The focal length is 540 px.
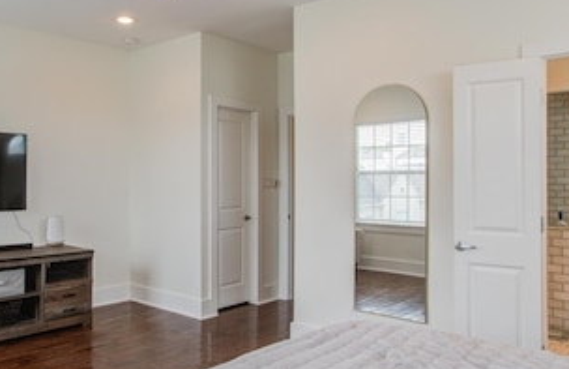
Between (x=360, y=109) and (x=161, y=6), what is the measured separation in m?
1.82

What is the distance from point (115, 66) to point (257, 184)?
2.03 metres

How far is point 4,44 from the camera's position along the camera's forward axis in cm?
464

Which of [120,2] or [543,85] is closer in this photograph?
[543,85]

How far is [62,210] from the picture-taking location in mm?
5137

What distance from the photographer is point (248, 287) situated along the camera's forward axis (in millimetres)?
5871

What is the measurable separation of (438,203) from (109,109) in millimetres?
3526

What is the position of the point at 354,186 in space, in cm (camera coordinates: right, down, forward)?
(50, 1, 427)

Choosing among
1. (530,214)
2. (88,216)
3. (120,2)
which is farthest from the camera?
(88,216)

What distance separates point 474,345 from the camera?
95.0 inches

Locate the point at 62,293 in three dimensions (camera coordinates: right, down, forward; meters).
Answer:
(-1.95, 0.95, 4.44)

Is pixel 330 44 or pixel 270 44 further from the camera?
pixel 270 44

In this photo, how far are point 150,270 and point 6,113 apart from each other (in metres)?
2.19

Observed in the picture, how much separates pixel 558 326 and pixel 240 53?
3836 mm

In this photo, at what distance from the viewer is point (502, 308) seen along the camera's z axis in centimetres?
353

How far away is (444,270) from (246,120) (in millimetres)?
2797

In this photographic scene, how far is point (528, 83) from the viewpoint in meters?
3.45

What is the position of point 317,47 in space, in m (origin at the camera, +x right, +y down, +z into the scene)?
(0.23, -1.11, 4.43)

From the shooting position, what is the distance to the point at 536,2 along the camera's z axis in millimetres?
3528

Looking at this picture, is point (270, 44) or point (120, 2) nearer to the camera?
point (120, 2)

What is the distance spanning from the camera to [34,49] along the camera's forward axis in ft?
16.0

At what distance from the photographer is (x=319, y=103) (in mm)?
4430

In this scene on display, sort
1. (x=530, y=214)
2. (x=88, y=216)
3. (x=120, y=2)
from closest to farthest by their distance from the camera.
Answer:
1. (x=530, y=214)
2. (x=120, y=2)
3. (x=88, y=216)
